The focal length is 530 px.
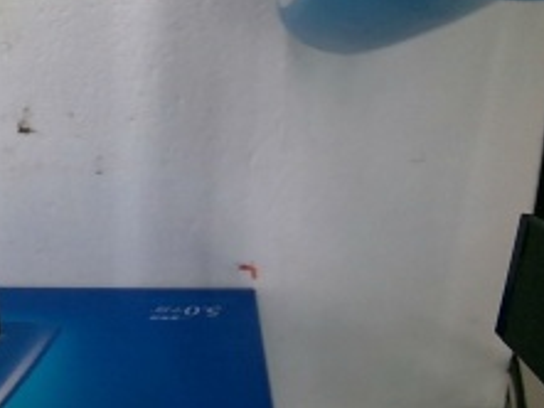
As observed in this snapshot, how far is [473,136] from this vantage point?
278mm

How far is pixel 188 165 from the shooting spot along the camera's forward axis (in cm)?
26.6

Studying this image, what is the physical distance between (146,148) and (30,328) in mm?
102

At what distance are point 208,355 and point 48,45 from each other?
0.163 m

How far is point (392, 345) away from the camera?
300 millimetres

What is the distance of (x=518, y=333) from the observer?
0.335 ft

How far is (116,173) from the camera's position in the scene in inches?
10.34

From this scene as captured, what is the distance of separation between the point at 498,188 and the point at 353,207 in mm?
73

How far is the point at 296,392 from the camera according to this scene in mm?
301

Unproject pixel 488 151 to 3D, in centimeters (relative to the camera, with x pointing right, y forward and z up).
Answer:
(10.5, 28.1, 2.6)

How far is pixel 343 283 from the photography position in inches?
11.38

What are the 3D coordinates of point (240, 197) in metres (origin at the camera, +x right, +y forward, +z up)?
(-0.017, 0.272, 0.003)

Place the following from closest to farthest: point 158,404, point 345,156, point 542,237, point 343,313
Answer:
point 542,237 < point 158,404 < point 345,156 < point 343,313

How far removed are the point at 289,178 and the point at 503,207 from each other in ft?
0.362

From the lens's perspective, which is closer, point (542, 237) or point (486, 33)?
point (542, 237)

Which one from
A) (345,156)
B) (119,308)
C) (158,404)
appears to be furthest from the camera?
(345,156)

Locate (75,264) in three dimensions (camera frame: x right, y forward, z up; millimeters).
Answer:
(-105, 271, -32)

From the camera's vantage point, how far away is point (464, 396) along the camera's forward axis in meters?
0.313

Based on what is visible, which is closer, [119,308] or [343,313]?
[119,308]

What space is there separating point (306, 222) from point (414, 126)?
70 millimetres

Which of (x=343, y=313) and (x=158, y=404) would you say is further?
(x=343, y=313)

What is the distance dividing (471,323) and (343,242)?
8.5cm

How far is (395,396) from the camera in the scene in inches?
12.13
